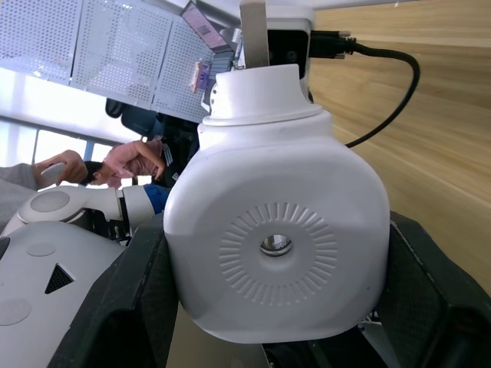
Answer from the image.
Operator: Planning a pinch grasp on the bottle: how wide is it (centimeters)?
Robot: 5.4
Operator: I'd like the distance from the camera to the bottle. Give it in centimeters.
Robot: 7.3
